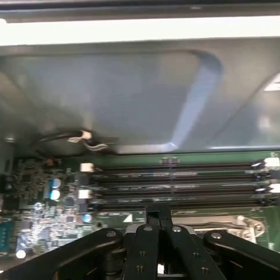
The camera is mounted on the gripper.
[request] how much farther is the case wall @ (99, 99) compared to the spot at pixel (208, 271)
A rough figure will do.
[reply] About 4 cm
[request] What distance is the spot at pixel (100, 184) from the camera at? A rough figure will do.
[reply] About 19 cm
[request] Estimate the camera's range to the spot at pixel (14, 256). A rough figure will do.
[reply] About 17 cm
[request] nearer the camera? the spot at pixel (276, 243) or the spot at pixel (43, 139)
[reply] The spot at pixel (43, 139)
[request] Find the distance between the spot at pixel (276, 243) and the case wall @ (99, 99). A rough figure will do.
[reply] About 18 cm
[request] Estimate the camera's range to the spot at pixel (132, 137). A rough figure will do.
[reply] About 17 cm
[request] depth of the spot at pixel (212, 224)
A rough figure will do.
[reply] About 18 cm
